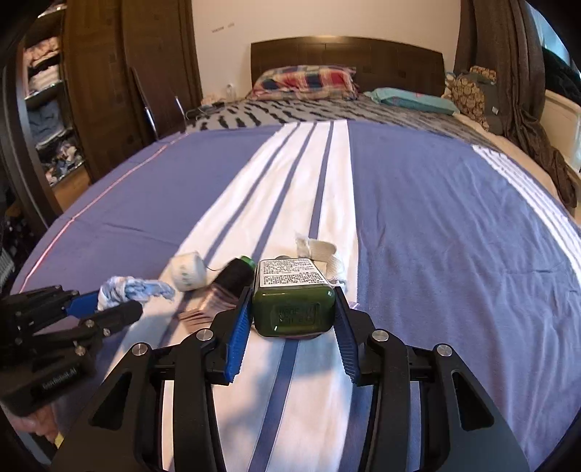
**Quick one: depth of the surface at [306, 397]? A rough figure will do.**
12 centimeters.

**Let me know whether the surface at [391, 304] is farther from the camera than 22 centimeters. Reply YES or NO.**
NO.

**Any idea how far the surface at [149, 264] is from the surface at [390, 382]? A rough figure will do.**
26 centimeters.

